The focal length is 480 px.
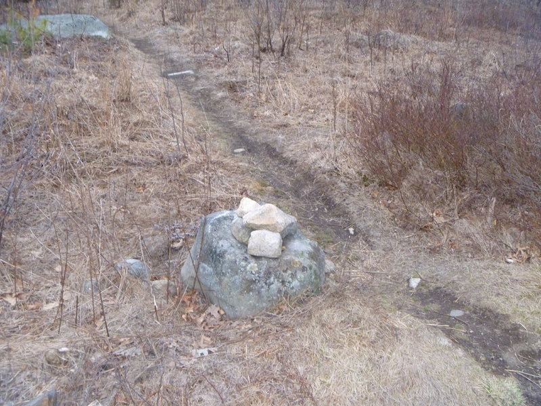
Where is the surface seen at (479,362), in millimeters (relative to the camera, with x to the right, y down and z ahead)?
(1325, 1012, 3041)

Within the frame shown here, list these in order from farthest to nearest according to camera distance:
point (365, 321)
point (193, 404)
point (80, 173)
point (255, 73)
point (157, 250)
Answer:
point (255, 73)
point (80, 173)
point (157, 250)
point (365, 321)
point (193, 404)

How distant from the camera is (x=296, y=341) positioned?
3.12 m

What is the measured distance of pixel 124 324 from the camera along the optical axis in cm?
316

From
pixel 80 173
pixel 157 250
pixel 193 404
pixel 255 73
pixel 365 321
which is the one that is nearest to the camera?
pixel 193 404

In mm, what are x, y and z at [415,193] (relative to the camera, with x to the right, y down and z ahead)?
(1453, -91, 4797)

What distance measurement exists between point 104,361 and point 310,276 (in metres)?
1.48

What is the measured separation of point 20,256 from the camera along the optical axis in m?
3.76

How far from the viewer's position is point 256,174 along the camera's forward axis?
557 centimetres

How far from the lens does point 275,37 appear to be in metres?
10.6

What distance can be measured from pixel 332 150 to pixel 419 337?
291 centimetres

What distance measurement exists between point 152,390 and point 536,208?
3465mm

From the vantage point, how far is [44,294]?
11.1 feet

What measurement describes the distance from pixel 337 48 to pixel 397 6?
4129 mm

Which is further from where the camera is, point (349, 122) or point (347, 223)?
point (349, 122)

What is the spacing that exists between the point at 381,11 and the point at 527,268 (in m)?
10.1

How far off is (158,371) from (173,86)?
601 centimetres

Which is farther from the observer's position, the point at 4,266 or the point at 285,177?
the point at 285,177

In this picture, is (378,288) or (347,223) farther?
(347,223)

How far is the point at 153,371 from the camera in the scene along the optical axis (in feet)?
9.30

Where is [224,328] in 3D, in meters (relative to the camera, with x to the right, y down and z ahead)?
(-0.31, 0.85, 3.25)

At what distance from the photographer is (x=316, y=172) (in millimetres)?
5469

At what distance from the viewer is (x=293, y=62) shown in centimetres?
905
